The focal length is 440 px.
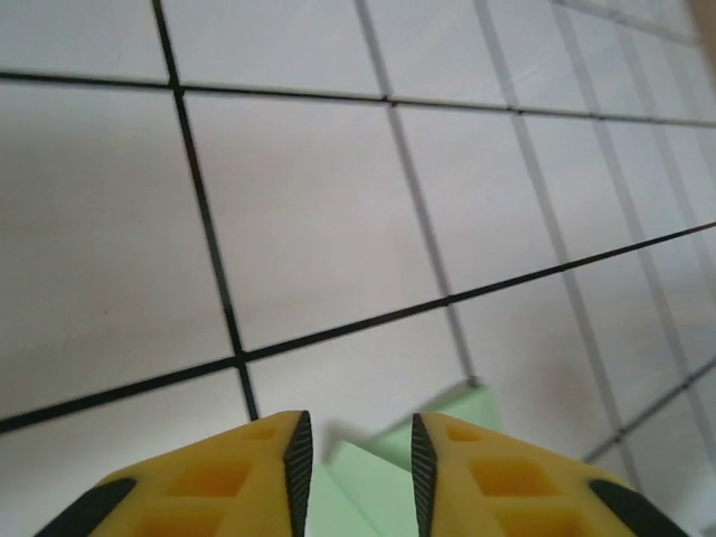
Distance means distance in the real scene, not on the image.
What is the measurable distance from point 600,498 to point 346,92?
0.18m

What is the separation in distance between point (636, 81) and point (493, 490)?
0.43m

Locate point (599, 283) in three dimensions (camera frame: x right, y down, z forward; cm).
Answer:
(15.2, 0.8, 27.5)

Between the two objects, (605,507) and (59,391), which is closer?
(605,507)

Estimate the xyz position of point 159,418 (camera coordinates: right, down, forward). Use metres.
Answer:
(-0.059, 0.044, 0.132)

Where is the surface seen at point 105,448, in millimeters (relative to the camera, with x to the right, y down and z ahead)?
(-70, 50, 123)

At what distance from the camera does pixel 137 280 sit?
13.7 cm

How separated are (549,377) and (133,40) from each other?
0.24 meters

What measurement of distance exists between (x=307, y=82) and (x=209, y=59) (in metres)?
0.04

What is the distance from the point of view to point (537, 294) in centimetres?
24.0

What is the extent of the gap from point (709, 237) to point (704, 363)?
0.13 meters

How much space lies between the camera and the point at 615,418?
0.824 ft

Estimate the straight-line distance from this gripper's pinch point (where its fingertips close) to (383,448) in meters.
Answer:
0.08

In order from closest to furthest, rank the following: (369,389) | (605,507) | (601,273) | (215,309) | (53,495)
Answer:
(605,507) < (53,495) < (215,309) < (369,389) < (601,273)

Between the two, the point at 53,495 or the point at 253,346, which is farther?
the point at 253,346

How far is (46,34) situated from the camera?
140mm

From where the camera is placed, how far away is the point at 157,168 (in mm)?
149

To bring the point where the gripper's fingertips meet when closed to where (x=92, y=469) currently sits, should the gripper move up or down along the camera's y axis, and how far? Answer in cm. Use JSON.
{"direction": "down", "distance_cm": 2.0}

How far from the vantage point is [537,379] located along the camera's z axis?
224mm

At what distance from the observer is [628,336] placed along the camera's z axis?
27.8cm

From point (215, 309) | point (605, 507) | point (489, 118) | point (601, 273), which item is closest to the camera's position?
point (605, 507)

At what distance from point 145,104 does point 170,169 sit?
0.02m

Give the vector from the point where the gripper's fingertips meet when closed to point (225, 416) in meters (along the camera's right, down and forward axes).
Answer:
(-0.043, 0.013, 0.048)

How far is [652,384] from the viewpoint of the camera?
281mm

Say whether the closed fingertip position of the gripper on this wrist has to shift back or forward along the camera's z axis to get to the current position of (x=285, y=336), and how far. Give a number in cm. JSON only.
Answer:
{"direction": "forward", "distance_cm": 6.5}

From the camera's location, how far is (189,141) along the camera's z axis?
157 millimetres

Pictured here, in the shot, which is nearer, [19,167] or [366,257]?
[19,167]
